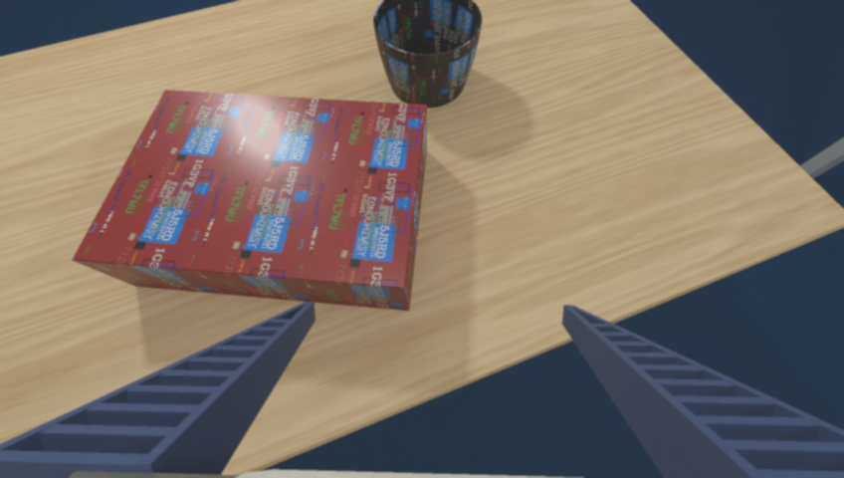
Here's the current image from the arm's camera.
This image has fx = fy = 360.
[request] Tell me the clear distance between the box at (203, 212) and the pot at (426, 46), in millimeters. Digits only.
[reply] 47
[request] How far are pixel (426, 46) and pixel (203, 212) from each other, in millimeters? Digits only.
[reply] 297
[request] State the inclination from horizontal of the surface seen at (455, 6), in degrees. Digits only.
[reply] 86
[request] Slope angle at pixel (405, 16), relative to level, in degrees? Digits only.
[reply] 84
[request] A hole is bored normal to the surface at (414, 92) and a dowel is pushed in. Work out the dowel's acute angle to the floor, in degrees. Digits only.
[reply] 10
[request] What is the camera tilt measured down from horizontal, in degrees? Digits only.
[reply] 65
